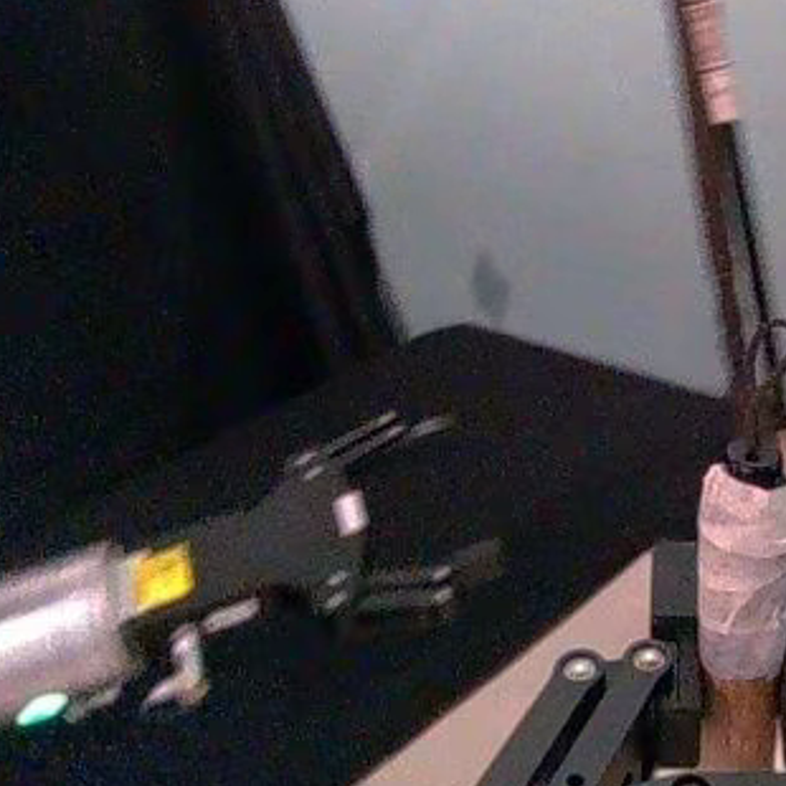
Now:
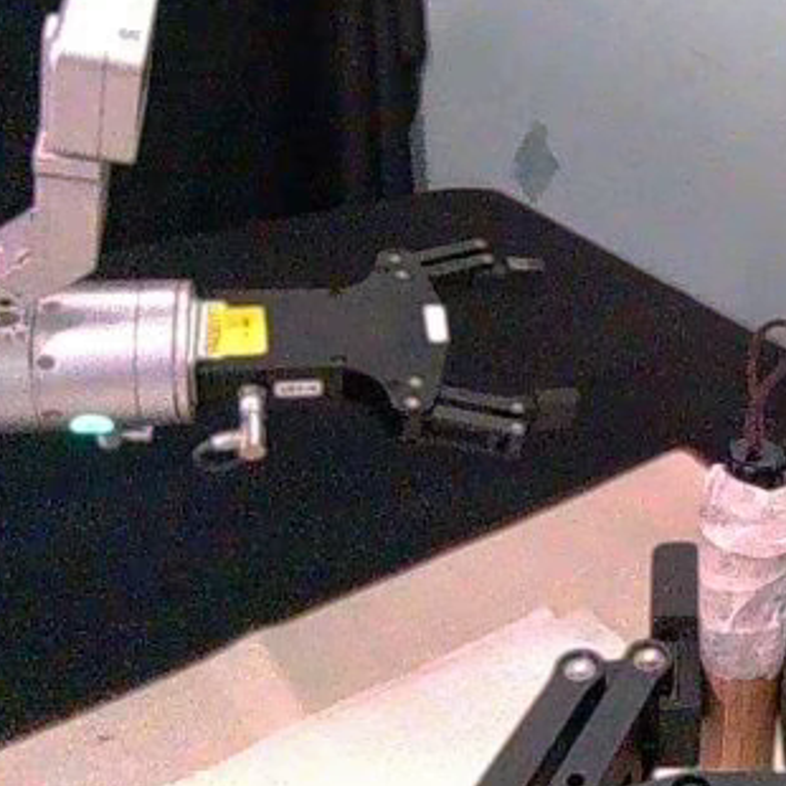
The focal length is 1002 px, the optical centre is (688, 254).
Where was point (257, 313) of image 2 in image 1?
[181, 552]
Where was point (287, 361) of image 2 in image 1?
[214, 592]
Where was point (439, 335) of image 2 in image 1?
[357, 523]
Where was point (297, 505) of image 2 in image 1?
[300, 708]
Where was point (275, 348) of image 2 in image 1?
[202, 582]
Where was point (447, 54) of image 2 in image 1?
[387, 207]
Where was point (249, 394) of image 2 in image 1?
[182, 635]
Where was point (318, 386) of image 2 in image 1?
[254, 605]
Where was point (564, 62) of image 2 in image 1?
[483, 190]
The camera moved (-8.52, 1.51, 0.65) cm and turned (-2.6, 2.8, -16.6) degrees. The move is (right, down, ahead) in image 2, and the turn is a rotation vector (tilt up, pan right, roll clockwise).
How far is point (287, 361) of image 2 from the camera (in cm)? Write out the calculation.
Same point in image 1: (214, 592)
Lens distortion: small
With the camera's turn undone = (214, 592) rotated by (2.6, -2.8, 16.6) degrees = (86, 393)
Shift in x = 86 − 287 = -201 px
Pixels from centre = 86 − 688 = -602 px
Depth = (focal length × move right − pixels from centre × move ahead) ÷ shift = (1002 × (-8.52) − (-602) × 0.65) ÷ (-201) = (-8537.04 − (-391.3)) ÷ (-201) = -8145.74 ÷ (-201) = 40.5 cm
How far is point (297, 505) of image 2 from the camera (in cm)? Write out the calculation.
Same point in image 1: (300, 708)
Lens distortion: small
With the camera's turn undone = (300, 708) rotated by (2.6, -2.8, 16.6) degrees = (141, 528)
Shift in x = 141 − 297 = -156 px
Pixels from centre = 141 − 688 = -547 px
Depth = (focal length × move right − pixels from centre × move ahead) ÷ shift = (1002 × (-8.52) − (-547) × 0.65) ÷ (-156) = (-8537.04 − (-355.55)) ÷ (-156) = -8181.49 ÷ (-156) = 52.4 cm
